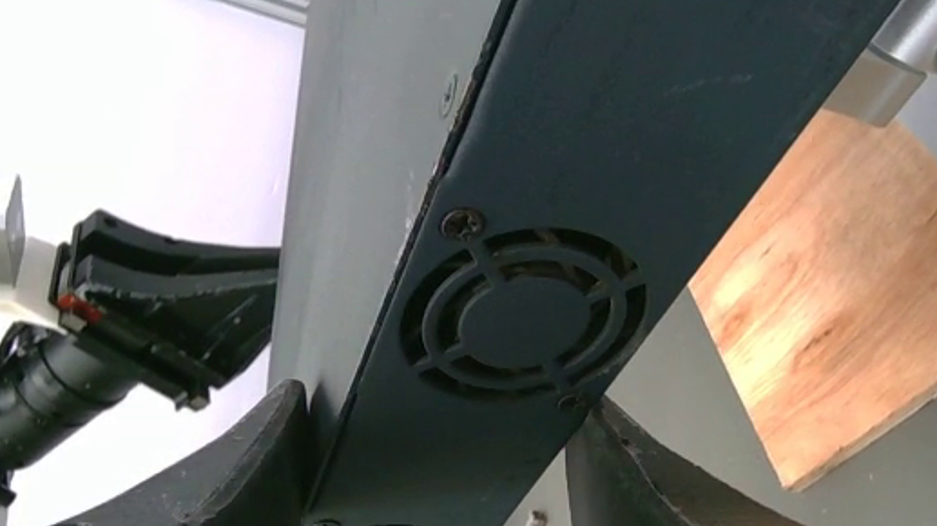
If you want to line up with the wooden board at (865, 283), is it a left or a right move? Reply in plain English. Compared with the jaws, the wooden board is off to the right.
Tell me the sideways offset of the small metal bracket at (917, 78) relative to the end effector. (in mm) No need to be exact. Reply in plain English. The off-center distance of the small metal bracket at (917, 78) from the gripper centerline is 208 mm to the right.
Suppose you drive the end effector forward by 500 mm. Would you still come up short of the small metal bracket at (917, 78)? No.
